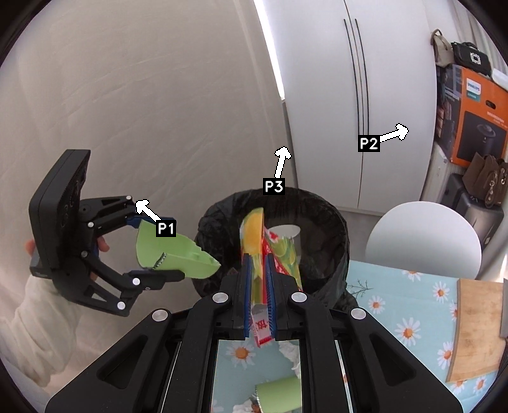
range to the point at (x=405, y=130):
32.9 in
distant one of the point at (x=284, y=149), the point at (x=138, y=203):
the point at (x=284, y=149)
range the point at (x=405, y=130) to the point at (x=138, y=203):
53.7 in
